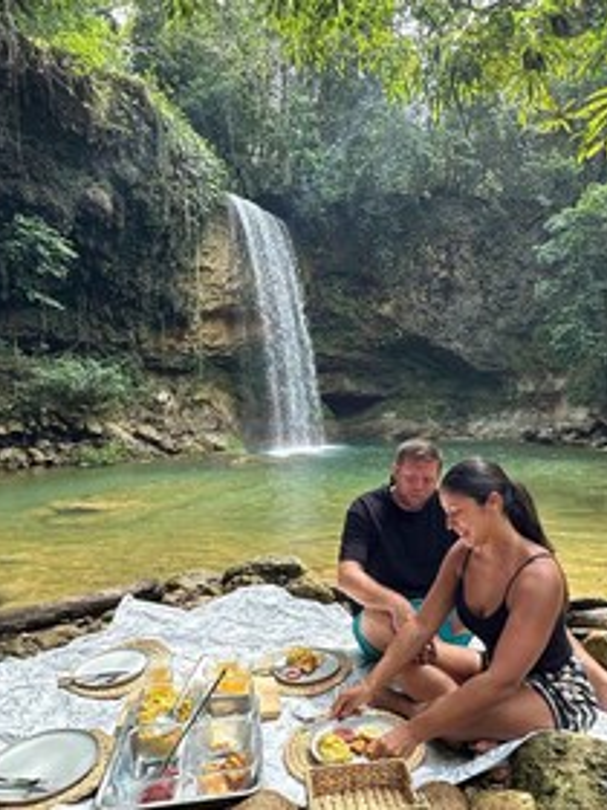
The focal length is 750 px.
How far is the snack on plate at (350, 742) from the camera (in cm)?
262.9
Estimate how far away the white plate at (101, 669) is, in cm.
341.8
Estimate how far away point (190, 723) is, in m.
2.54
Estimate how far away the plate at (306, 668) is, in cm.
328.5
